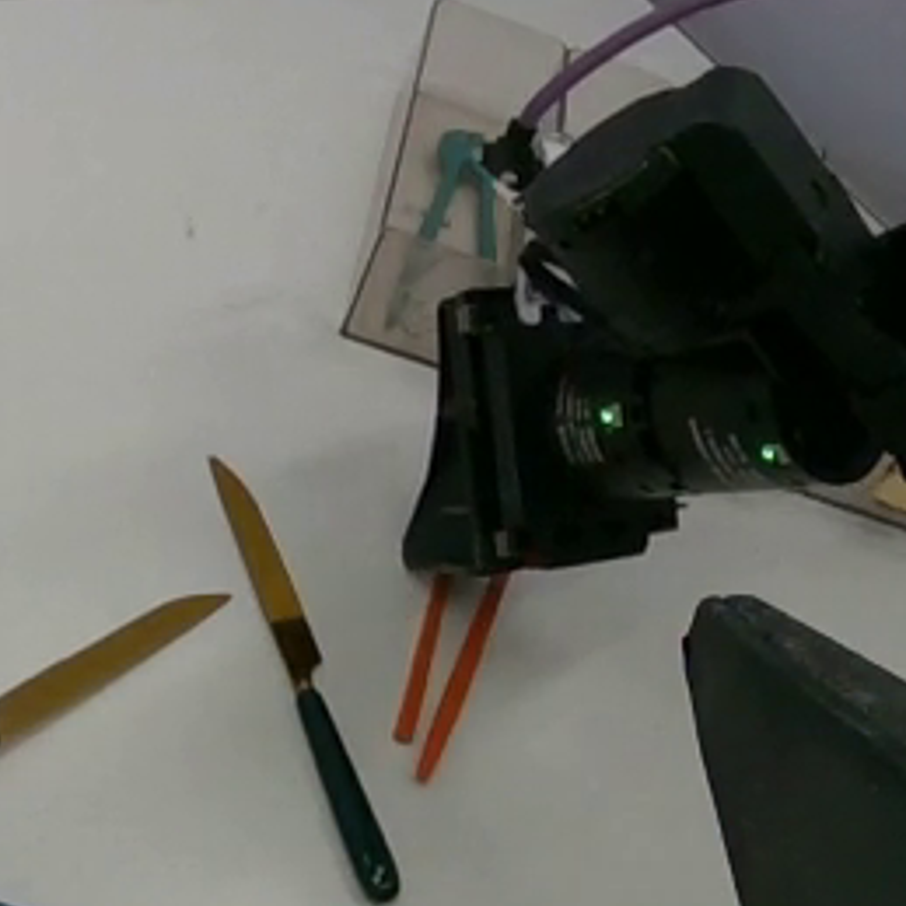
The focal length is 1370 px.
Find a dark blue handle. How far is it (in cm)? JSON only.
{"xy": [348, 802], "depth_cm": 46.7}
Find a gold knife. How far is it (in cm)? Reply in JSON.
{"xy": [271, 578], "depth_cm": 52.5}
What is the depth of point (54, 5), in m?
0.734
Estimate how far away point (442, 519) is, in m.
0.518
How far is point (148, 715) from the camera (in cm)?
47.5
